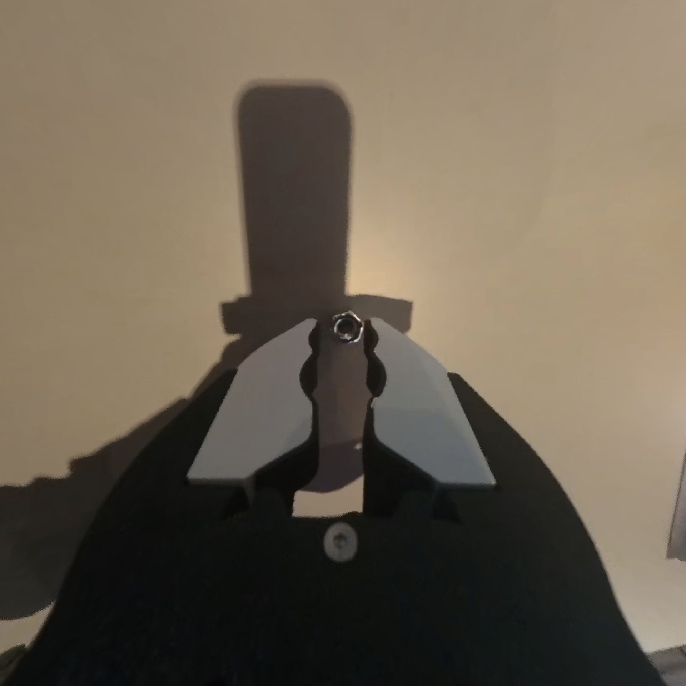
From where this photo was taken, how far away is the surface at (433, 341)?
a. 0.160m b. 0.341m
a. 0.160m

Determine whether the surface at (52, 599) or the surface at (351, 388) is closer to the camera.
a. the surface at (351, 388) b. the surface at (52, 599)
a. the surface at (351, 388)

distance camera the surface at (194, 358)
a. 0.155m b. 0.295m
a. 0.155m

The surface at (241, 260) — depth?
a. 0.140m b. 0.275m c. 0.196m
a. 0.140m

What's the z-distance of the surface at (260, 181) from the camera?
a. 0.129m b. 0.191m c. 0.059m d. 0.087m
a. 0.129m

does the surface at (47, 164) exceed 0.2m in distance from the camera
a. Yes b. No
b. No

